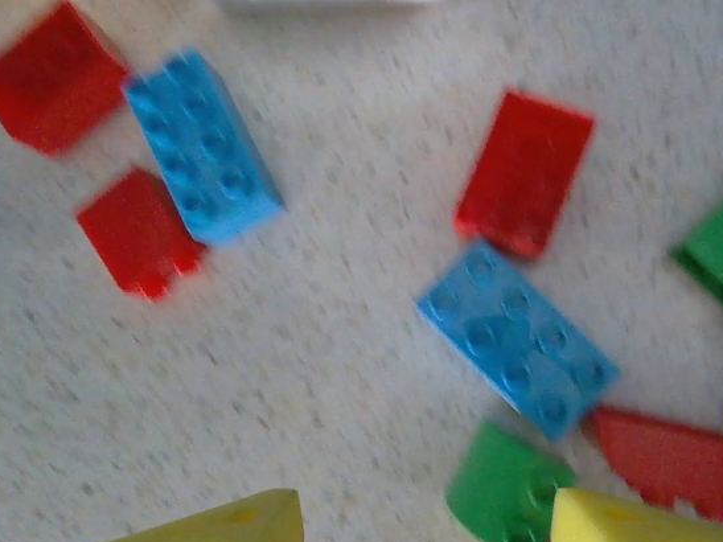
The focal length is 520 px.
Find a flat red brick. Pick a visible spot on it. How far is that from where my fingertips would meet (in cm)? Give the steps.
Where the fingertips would meet: pixel (426, 514), depth ≈ 9.3 cm
Flat red brick: pixel (525, 173), depth ≈ 16.6 cm
Forward = object depth − fingertip depth = 16.6 − 9.3 = 7.3 cm
Right of the fingertips ≈ 3.3 cm
Down from the fingertips ≈ -8.2 cm
Straight-line distance = √(forward² + right² + down²) = √(7.3² + 3.3² + (-8.2)²) = 11.5 cm
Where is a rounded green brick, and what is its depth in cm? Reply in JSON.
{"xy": [508, 493], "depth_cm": 15.3}
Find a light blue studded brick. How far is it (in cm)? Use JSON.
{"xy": [516, 337], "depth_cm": 16.5}
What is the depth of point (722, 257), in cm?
16.3
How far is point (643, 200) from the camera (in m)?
0.182
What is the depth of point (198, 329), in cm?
20.0
